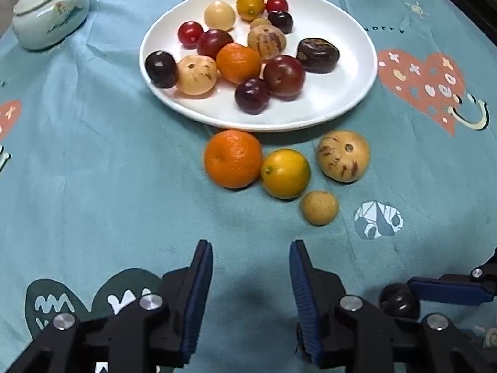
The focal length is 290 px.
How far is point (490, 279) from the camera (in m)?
0.12
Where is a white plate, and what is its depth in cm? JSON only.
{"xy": [327, 96], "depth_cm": 27.9}
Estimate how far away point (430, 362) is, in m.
0.05
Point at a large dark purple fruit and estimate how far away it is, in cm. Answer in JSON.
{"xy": [159, 64], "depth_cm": 23.0}
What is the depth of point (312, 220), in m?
0.21
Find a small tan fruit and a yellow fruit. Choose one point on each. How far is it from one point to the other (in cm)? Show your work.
Small tan fruit: at (343, 152), depth ≈ 22.4 cm
Yellow fruit: at (285, 174), depth ≈ 21.1 cm
Gap across the image ≈ 5.1 cm
Depth gap = 22.4 − 21.1 = 1.3 cm
Distance = √(gap across the image² + depth gap²) = √(5.1² + 1.3²) = 5.3 cm
